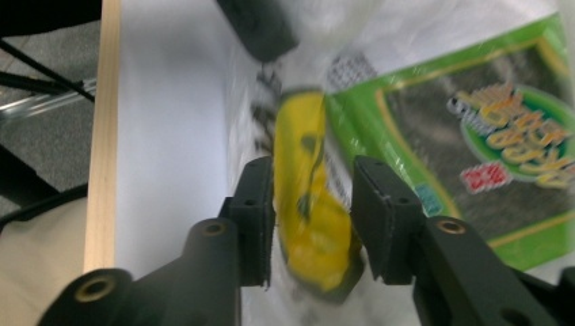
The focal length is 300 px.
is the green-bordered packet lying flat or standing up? lying flat
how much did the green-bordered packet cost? Can't tell what it cost from the photo.
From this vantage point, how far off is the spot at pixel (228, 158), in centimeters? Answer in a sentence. I'd say 17.5 cm.
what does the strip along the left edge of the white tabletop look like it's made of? light wood
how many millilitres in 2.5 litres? 2500 ml
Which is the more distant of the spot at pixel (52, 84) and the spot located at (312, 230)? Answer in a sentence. The spot at pixel (52, 84) sits farther back.
